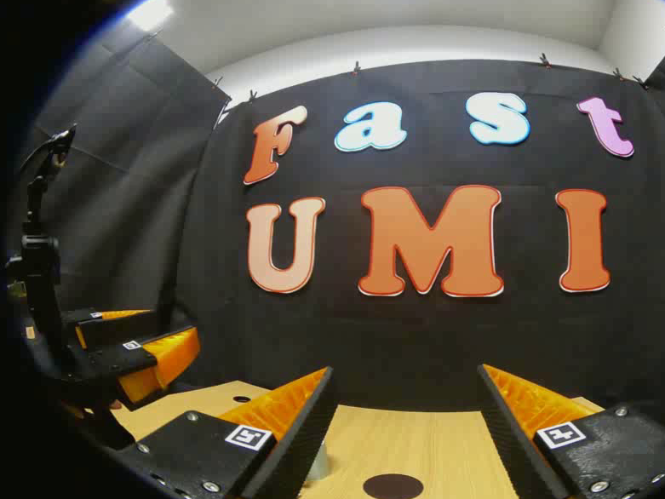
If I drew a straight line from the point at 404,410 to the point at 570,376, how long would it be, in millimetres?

424 mm

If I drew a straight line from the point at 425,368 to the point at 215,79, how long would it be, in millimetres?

1499 mm

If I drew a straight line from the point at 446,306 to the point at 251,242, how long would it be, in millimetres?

590 mm

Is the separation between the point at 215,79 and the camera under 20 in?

no

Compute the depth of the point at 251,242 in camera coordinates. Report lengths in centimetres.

81.6 cm

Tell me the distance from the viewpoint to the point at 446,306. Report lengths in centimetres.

54.1 cm

